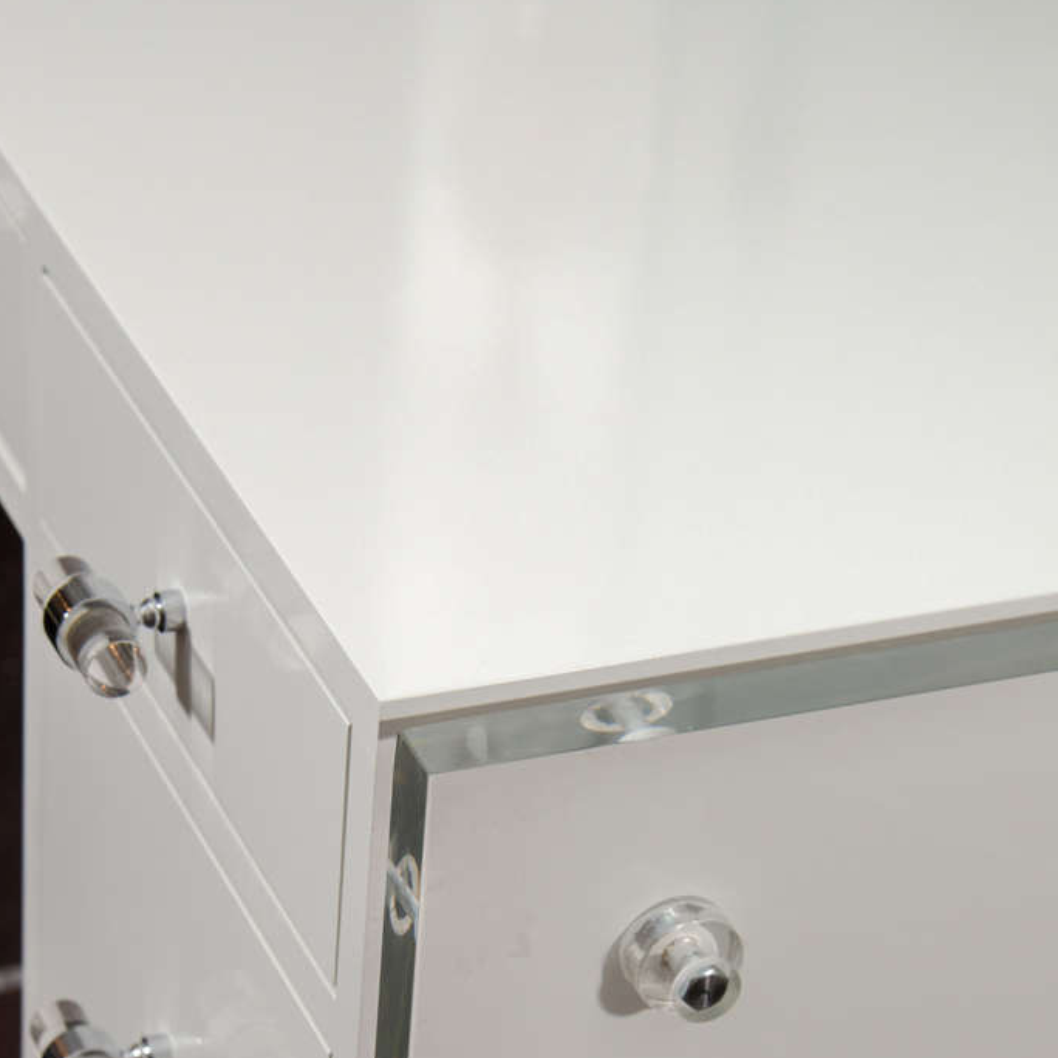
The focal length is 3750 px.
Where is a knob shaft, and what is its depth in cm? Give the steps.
Pixel: (101, 624)
Endpoints: (34, 574), (146, 658)
Size in pixels = sqrt((146 - 34)^2 + (658 - 574)^2) = 140 px
Actual size ≈ 4.9 cm
Depth = focal length * actual size / size in pixels = 3750 * 4.9 / 140 = 131.2 cm
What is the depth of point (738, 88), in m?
1.470
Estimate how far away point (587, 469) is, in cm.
124.6
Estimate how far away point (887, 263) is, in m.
1.360
